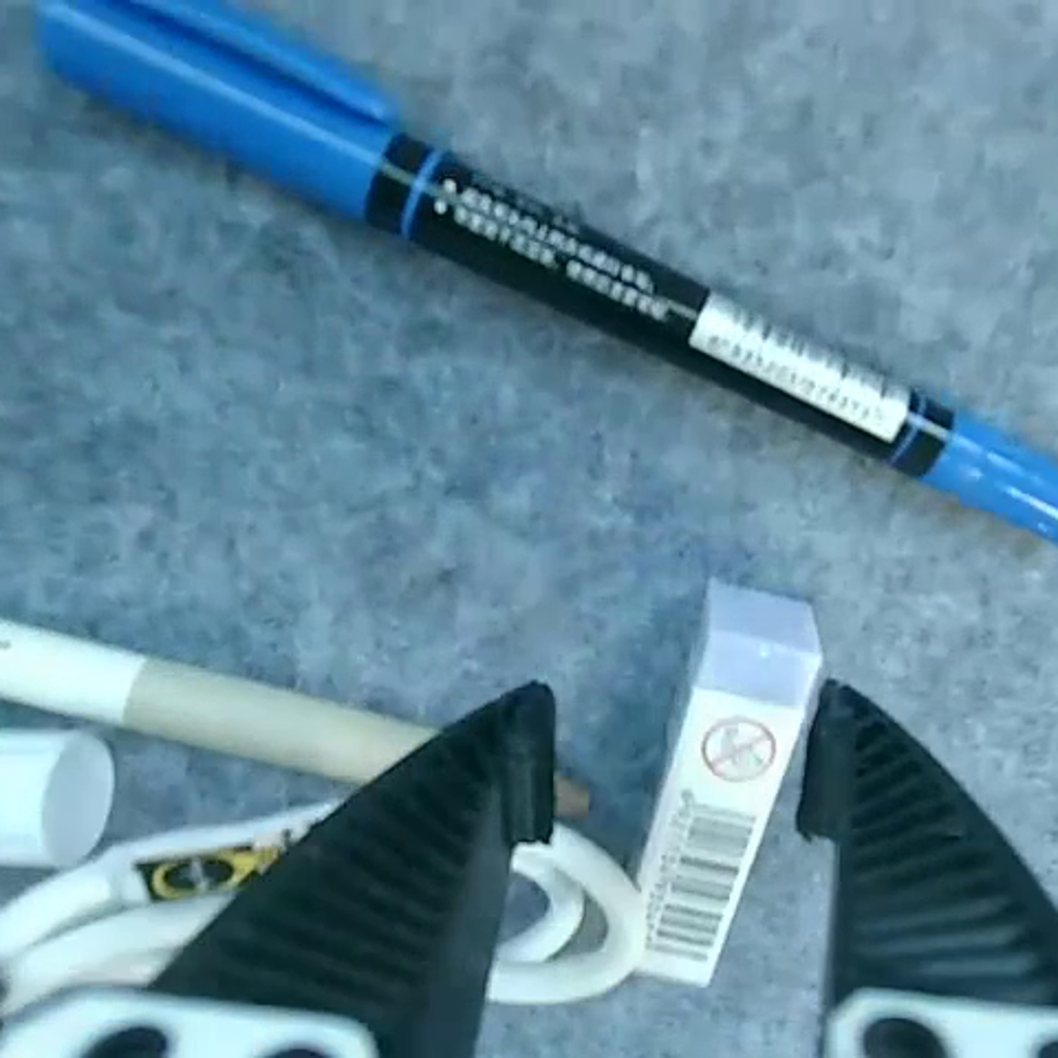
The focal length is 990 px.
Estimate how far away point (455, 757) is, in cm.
11.2
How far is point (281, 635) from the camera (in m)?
0.15
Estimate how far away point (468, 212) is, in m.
0.12
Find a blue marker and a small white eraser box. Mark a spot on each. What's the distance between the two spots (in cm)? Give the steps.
Blue marker: pixel (565, 252), depth ≈ 11.9 cm
Small white eraser box: pixel (728, 805), depth ≈ 13.8 cm
Difference in the image plane ≈ 7.5 cm
Depth difference = 13.8 - 11.9 = 1.9 cm
Distance = √(difference in the image plane² + depth difference²) = √(7.5² + 1.9²) = 7.7 cm
